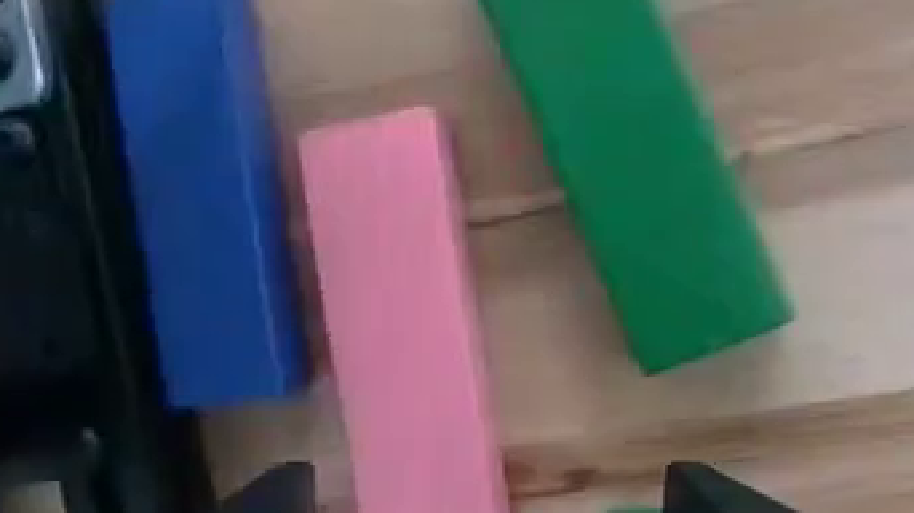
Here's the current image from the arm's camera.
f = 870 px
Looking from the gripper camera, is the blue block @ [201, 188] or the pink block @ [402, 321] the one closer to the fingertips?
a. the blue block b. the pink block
b.
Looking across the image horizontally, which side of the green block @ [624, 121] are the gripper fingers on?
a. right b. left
b.
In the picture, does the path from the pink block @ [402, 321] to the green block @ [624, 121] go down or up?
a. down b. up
b.
